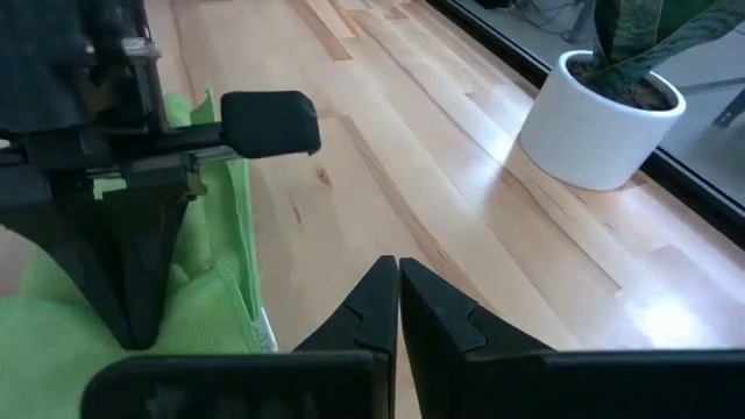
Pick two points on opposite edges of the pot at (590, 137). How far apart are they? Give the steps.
Actual span ≈ 9.5 cm
Edge pixels: (542, 90), (652, 152)
Span in the image = √((652 − 542)² + (152 − 90)²) = 126 px
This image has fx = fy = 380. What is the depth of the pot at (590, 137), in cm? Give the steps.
Depth = focal length × actual span ÷ span in the image = 380 × 9.5 ÷ 126 = 28.7 cm
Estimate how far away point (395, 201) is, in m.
0.266
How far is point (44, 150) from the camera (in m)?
0.137
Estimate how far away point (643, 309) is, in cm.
23.3
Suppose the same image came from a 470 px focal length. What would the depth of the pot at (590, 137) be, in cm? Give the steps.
Depth = focal length × actual span ÷ span in the image = 470 × 9.5 ÷ 126 = 35.4 cm
